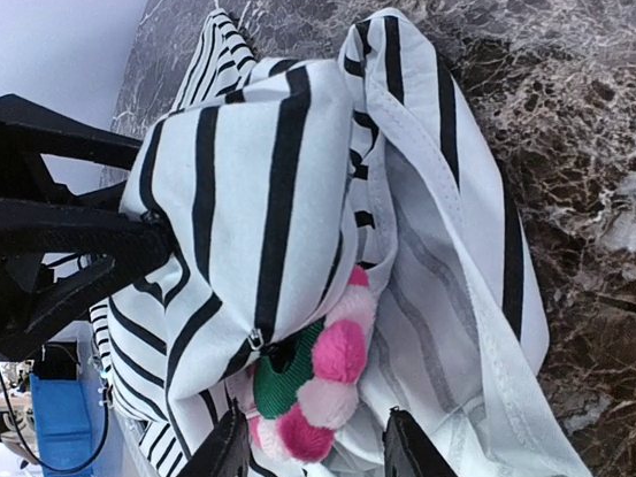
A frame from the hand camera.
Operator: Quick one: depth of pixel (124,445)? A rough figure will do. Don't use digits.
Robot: forty centimetres
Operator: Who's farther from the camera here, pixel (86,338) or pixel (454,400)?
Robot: pixel (86,338)
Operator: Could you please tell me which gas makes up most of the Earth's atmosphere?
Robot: Nitrogen
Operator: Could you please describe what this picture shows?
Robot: Black gripper fingers are holding a black-and-white striped cloth, with a pink and green knitted-looking item tucked beneath its folds, over a dark marbled surface.
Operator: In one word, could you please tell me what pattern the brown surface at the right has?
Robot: Marbled
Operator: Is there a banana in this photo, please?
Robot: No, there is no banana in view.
